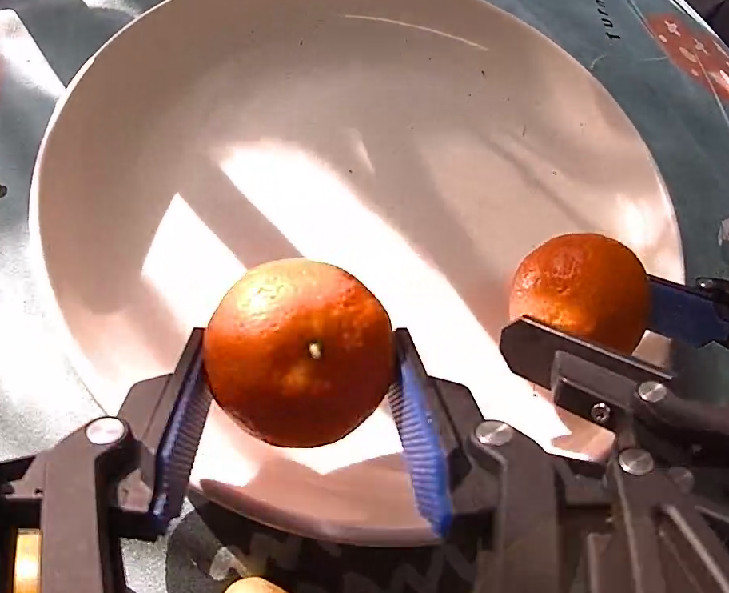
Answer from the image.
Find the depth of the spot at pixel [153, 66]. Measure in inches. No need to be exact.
That's 7 inches.
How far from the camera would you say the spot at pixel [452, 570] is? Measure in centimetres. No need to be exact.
Approximately 15 centimetres.
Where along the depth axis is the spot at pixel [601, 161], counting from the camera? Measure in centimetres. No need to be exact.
Roughly 21 centimetres from the viewpoint.
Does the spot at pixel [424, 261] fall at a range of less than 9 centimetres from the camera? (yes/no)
No.
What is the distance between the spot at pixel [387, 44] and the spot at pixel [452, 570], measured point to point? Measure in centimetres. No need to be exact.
Close to 23 centimetres.
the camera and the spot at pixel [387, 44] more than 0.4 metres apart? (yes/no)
No.
